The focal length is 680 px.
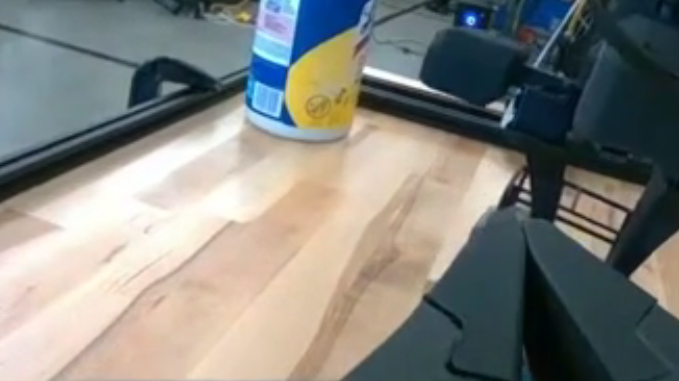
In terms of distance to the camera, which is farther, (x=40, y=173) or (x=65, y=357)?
(x=40, y=173)

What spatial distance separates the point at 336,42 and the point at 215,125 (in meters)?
0.147

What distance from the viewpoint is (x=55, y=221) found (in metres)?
0.498

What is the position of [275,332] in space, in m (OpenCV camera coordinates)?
(-0.036, 0.085, 0.431)

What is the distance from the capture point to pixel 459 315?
73mm

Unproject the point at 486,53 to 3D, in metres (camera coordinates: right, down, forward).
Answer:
(0.069, -0.065, 0.308)

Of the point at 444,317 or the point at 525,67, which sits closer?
the point at 444,317

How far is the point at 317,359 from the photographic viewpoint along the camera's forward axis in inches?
16.31

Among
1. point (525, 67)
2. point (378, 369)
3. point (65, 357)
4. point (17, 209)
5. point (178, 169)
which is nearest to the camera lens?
point (378, 369)

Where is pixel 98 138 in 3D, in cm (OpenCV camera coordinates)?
(-19.4, -4.5, 59.5)

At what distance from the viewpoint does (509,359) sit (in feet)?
0.211

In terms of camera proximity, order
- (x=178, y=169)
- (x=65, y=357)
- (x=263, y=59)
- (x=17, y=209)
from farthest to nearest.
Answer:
(x=263, y=59) > (x=178, y=169) > (x=17, y=209) > (x=65, y=357)

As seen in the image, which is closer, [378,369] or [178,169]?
[378,369]

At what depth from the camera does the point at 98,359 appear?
39.5 centimetres

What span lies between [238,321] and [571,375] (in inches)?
14.77

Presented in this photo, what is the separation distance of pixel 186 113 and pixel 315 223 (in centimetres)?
22.6

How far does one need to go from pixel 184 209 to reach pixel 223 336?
15.0 cm

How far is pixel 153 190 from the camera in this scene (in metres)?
0.558

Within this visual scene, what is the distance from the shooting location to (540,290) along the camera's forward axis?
86mm

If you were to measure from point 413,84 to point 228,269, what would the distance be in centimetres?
51.0

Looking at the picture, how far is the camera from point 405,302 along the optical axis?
475 millimetres

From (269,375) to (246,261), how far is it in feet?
0.367

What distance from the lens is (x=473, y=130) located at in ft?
2.713
